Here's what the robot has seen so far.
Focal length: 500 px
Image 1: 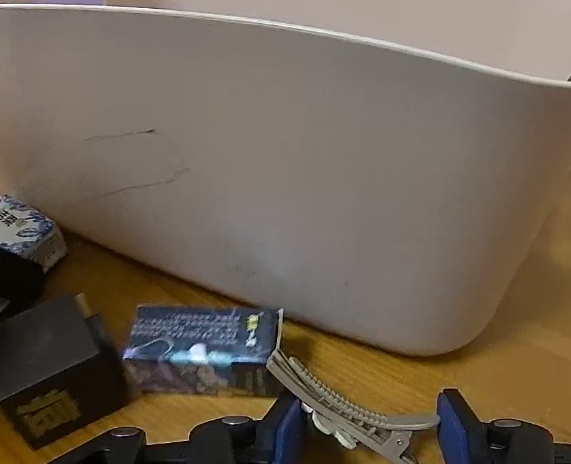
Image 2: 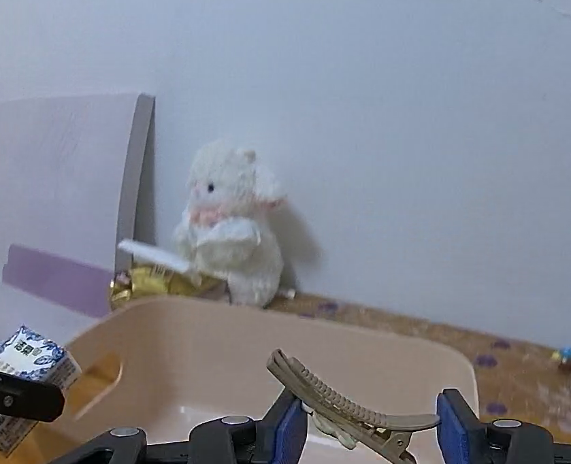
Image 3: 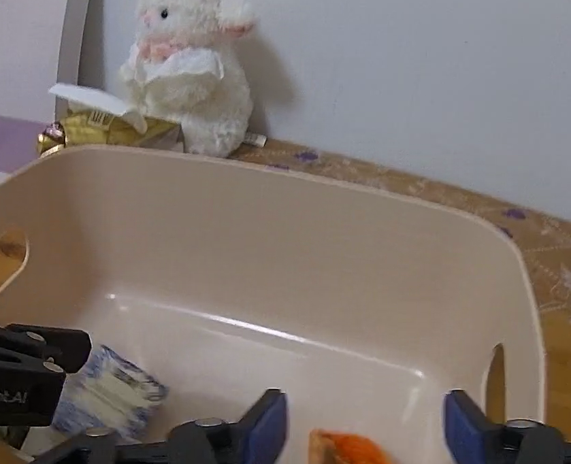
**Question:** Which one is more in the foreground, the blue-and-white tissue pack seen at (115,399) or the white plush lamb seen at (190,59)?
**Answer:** blue-and-white tissue pack

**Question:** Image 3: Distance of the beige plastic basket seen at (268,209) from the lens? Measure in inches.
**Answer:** 12.1

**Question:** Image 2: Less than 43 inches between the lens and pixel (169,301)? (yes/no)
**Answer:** Yes.

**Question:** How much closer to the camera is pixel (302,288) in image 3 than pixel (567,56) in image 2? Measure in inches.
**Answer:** 8.3

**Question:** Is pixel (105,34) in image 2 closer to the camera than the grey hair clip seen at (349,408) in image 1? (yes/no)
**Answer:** No.

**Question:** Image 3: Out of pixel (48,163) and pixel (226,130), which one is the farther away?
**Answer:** pixel (226,130)

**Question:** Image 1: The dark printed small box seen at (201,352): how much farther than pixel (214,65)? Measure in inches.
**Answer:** 1.4

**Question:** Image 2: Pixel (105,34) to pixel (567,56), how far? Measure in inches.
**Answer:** 30.7

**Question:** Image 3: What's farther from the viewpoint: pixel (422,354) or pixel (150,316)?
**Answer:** pixel (150,316)

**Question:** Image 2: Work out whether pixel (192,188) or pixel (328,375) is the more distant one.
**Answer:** pixel (192,188)

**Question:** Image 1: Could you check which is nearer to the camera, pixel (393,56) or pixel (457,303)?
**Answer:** pixel (393,56)

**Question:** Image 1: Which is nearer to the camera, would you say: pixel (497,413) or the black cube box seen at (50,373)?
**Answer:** black cube box seen at (50,373)

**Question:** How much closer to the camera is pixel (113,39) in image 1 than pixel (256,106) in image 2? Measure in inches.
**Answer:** 24.5

